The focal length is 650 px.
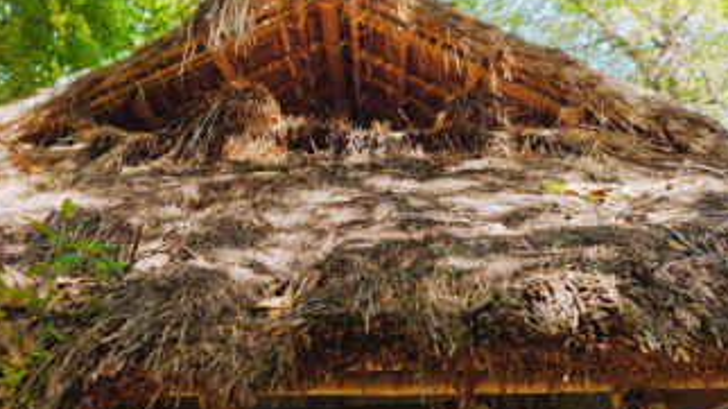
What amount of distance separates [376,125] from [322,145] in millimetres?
412

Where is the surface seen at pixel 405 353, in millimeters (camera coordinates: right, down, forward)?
(149, 484, 2180)

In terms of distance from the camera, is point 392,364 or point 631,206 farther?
point 631,206

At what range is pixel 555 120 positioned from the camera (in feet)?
14.0

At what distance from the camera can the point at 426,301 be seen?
7.07 ft

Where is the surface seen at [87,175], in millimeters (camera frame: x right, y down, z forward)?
(-1537, -184, 3833)

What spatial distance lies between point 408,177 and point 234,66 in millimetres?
1704

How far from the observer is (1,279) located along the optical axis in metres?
2.42

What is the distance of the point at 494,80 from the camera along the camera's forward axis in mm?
4136

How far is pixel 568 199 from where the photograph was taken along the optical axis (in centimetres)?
303

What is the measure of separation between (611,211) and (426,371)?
124 centimetres

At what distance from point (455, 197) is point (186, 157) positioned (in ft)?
6.00

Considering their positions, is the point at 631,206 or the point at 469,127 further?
the point at 469,127

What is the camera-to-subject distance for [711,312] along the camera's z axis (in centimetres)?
208

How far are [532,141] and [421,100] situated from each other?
1274mm

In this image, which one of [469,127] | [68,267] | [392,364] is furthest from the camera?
[469,127]

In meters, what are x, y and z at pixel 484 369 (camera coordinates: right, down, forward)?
(0.41, 0.54, 2.17)

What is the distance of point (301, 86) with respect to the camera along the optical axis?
5112 mm

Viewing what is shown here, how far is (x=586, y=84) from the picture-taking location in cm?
400

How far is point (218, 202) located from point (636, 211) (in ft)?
6.63

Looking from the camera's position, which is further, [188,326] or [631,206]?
[631,206]

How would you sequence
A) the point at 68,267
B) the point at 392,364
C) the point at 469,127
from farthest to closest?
1. the point at 469,127
2. the point at 68,267
3. the point at 392,364

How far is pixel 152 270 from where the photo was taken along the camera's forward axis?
2604 millimetres
